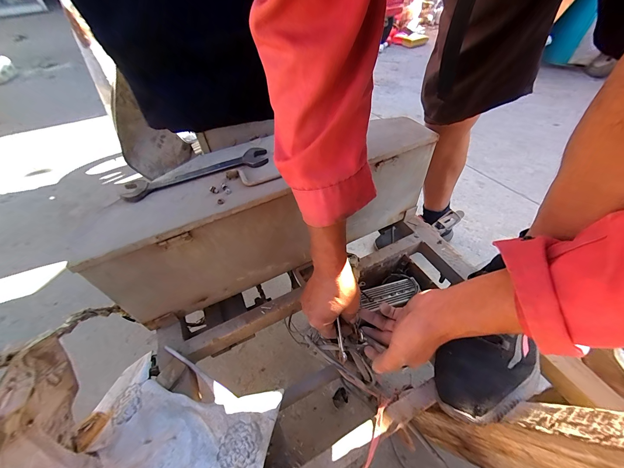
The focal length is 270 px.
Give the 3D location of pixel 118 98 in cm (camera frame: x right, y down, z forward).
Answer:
(-48.2, -33.8, 66.8)

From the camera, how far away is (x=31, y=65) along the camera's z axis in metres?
0.846

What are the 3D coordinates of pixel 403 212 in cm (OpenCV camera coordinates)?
(19.1, -4.4, 56.2)

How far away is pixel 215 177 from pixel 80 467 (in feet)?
1.183

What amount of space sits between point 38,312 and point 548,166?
187.2 cm

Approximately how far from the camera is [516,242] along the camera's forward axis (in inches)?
10.48

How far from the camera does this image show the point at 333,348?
0.433 meters

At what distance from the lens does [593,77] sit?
168.2cm

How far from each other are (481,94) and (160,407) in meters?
0.694

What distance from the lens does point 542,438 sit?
10.20 inches

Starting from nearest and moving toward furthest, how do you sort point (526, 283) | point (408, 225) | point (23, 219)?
1. point (526, 283)
2. point (408, 225)
3. point (23, 219)

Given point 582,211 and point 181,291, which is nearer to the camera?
point 582,211

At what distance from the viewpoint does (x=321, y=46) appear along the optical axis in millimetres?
237

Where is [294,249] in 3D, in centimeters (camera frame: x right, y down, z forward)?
(-3.1, 2.7, 47.2)

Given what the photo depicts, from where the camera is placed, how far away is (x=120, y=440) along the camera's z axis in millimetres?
343

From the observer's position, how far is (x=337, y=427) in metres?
0.603

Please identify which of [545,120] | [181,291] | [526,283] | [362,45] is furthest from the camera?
[545,120]

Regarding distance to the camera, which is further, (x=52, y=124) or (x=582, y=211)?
(x=52, y=124)

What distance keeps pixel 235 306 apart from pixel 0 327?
0.671 metres

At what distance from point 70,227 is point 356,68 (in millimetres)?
1058

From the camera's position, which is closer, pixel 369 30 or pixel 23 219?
pixel 369 30

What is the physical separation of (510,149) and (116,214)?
172.5cm

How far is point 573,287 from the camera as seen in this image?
21.1 cm
